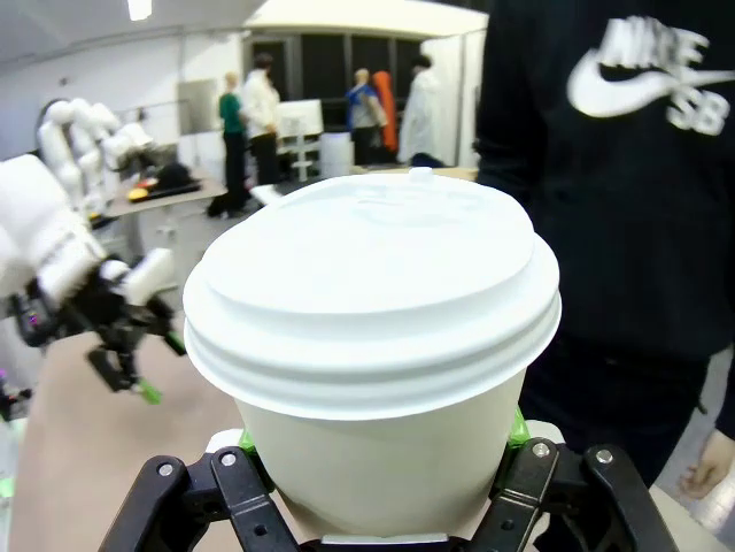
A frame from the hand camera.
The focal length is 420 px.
Judging by eye, the point at (675,531) is 1.01 m from the camera.
As the crow flies, the point at (210,403) to the point at (230,150) is 4.45 m.
Depth-wise, the point at (427,132) exceeds the point at (683,528) by 2.55 m.
